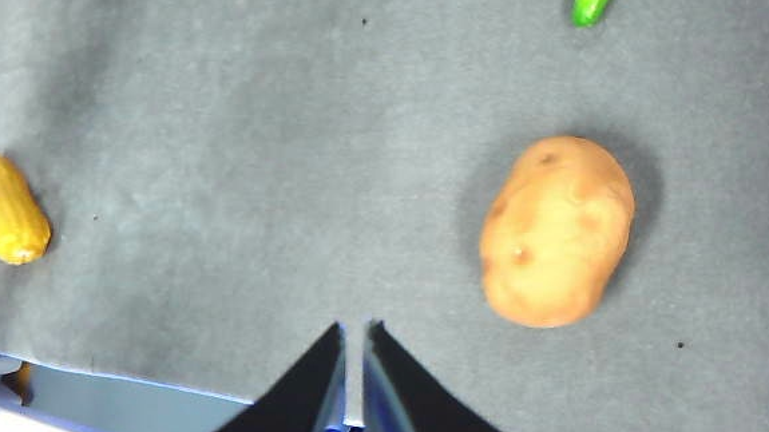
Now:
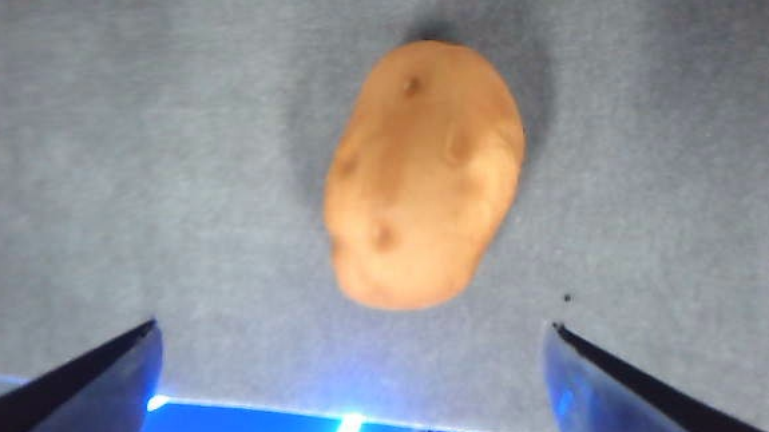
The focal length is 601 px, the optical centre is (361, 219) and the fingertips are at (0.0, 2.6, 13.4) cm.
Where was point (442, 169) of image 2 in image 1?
[567, 206]
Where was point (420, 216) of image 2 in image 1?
[549, 239]
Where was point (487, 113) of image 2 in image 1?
[602, 175]
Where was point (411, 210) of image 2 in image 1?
[542, 235]
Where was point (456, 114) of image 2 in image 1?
[578, 172]
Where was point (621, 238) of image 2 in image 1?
[725, 295]
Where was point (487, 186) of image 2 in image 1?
[601, 223]
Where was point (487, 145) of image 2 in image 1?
[601, 194]
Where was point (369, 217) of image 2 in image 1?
[511, 241]
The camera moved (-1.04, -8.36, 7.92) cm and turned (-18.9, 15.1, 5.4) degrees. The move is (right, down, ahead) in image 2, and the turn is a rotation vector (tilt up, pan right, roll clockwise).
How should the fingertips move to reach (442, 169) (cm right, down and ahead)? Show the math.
In image 1: (567, 206)
Lens distortion: small
Corrected for the turn = (567, 206) rotated by (18.9, -15.1, -5.4) degrees = (396, -9)
Disparity in y = -9 - 169 = -178 px
Pixels from centre = -9 - 219 = -228 px
Depth = (focal length * move down - pixels from centre * move ahead) / disparity = (601 * (-8.36) - (-228) * 7.92) / (-178) = (-5024.36 - (-1805.76)) / (-178) = -3218.6 / (-178) = 18.1 cm
Right of the camera = (x - centre x) * depth / focal length = (442 - 361) * 18.1 / 601 = 2.4 cm
Down from the camera = (y - centre y) * depth / focal length = (169 - 219) * 18.1 / 601 = -1.5 cm
From the fingertips = (right, down, depth) - fingertips = (2.4, -1.5, 18.1) - (0.0, 2.6, 13.4) = (2.4, -4.1, 4.7) cm
If I closed now, would that point be between the fingertips? no
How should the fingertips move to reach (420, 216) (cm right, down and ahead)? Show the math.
In image 1: (549, 239)
Lens distortion: small
Corrected for the turn = (549, 239) rotated by (18.9, -15.1, -5.4) degrees = (380, 28)
Disparity in y = 28 - 216 = -188 px
Pixels from centre = 28 - 219 = -191 px
Depth = (focal length * move down - pixels from centre * move ahead) / disparity = (601 * (-8.36) - (-191) * 7.92) / (-188) = (-5024.36 - (-1512.72)) / (-188) = -3511.64 / (-188) = 18.7 cm
Right of the camera = (x - centre x) * depth / focal length = (420 - 361) * 18.7 / 601 = 1.8 cm
Down from the camera = (y - centre y) * depth / focal length = (216 - 219) * 18.7 / 601 = -0.1 cm
From the fingertips = (right, down, depth) - fingertips = (1.8, -0.1, 18.7) - (0.0, 2.6, 13.4) = (1.8, -2.7, 5.3) cm
If I closed now, would that point be between the fingertips? no
